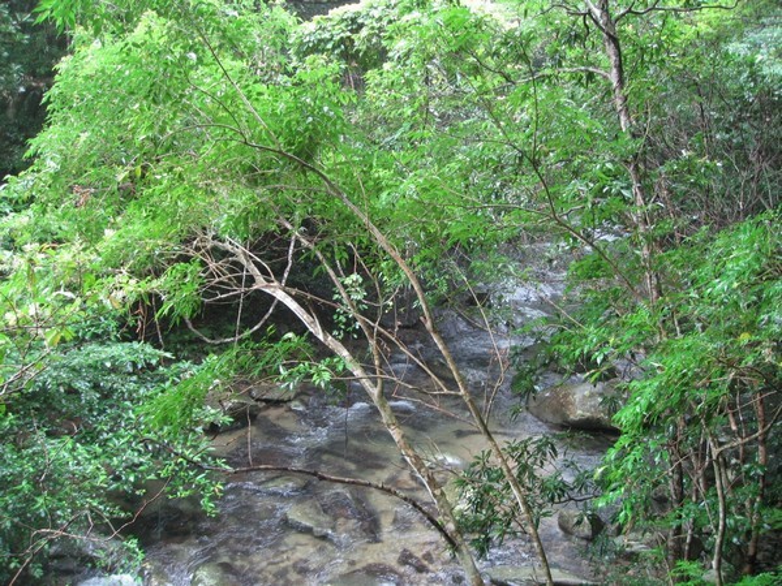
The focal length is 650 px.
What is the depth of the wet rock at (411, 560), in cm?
537.1
